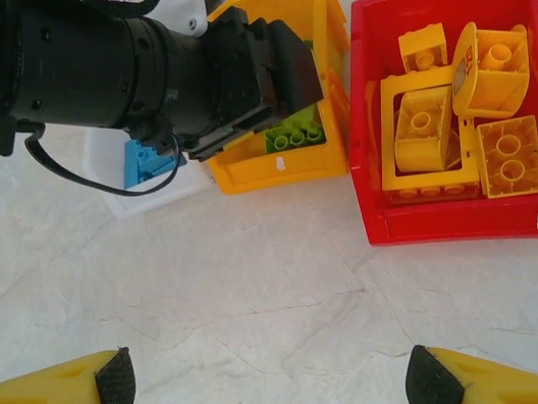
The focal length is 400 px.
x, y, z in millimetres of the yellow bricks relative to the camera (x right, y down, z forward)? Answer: (115, -53, 273)
